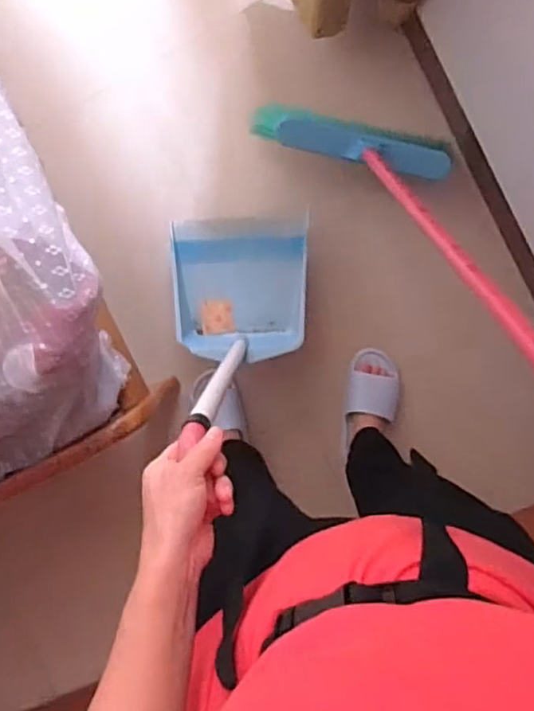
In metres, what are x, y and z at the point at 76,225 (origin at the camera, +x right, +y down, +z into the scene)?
(-0.402, -0.274, 1.234)

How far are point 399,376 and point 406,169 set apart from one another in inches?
17.14

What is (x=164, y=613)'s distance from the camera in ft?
1.41

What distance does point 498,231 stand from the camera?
1.19 meters

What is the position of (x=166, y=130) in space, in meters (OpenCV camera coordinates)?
(-0.205, -0.459, 1.195)

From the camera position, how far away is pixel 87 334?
0.78 metres

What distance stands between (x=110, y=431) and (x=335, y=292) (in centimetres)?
58.4

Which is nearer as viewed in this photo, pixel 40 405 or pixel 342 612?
pixel 342 612

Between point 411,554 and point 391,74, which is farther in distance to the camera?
point 391,74

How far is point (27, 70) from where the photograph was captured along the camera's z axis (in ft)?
3.80

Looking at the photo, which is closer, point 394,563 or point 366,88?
point 394,563

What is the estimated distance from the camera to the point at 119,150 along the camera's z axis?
1.21m

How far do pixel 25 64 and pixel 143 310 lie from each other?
55.1 centimetres

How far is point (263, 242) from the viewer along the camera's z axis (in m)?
1.14

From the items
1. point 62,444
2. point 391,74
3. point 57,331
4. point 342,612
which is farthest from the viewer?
point 391,74

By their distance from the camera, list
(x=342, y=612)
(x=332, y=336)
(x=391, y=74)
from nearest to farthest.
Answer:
(x=342, y=612) → (x=391, y=74) → (x=332, y=336)

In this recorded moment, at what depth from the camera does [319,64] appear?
1.14m

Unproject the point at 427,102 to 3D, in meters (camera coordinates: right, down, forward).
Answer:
(0.305, -0.486, 1.160)

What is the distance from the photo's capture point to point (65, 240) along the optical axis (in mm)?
789

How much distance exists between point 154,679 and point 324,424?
92.9cm

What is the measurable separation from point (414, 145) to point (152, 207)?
0.52m

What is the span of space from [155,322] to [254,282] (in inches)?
9.25

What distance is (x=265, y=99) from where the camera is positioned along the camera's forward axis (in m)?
1.17
